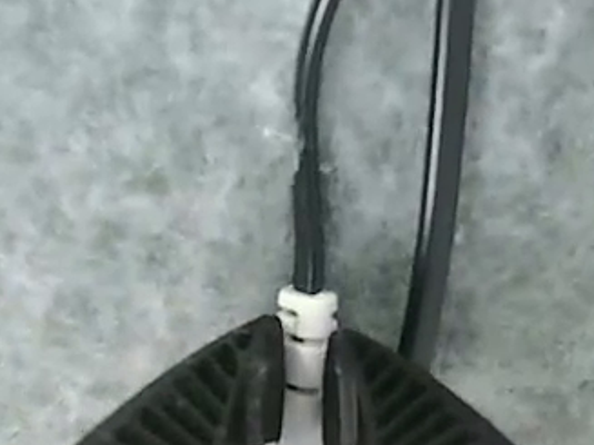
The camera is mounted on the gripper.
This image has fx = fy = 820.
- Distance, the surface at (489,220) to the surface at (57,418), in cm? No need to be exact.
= 8
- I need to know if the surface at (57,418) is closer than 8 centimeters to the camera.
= No
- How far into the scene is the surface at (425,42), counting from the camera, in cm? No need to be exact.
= 12
